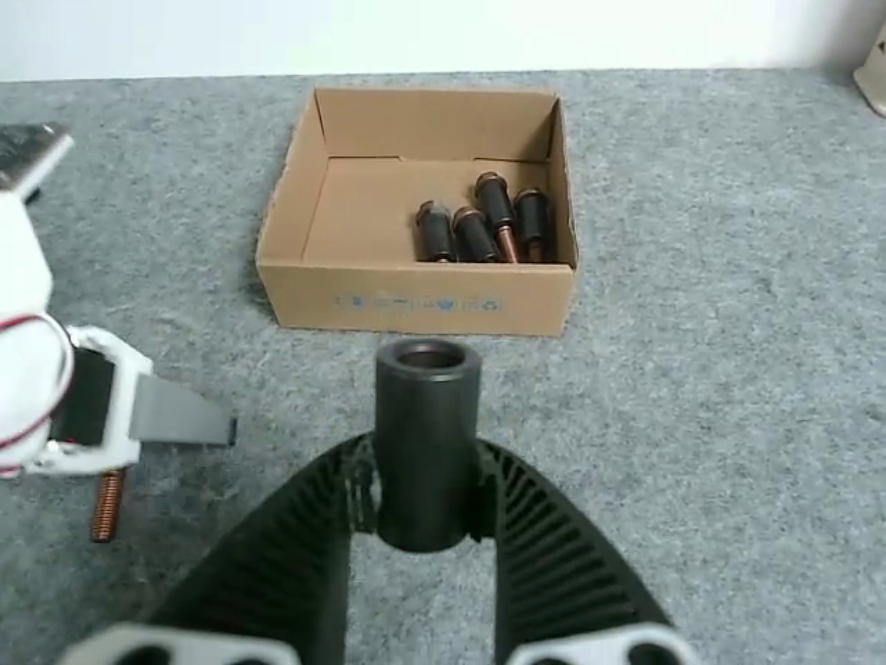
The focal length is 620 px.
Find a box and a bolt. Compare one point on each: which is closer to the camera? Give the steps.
Box: pixel (416, 302), depth ≈ 31.2 cm
Bolt: pixel (104, 506), depth ≈ 26.7 cm
Compare the depths: 26.7 < 31.2
Closer: bolt
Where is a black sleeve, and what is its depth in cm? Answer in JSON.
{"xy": [427, 430], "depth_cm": 9.8}
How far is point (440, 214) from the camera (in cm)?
36.1
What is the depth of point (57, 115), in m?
0.458
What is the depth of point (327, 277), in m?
0.299
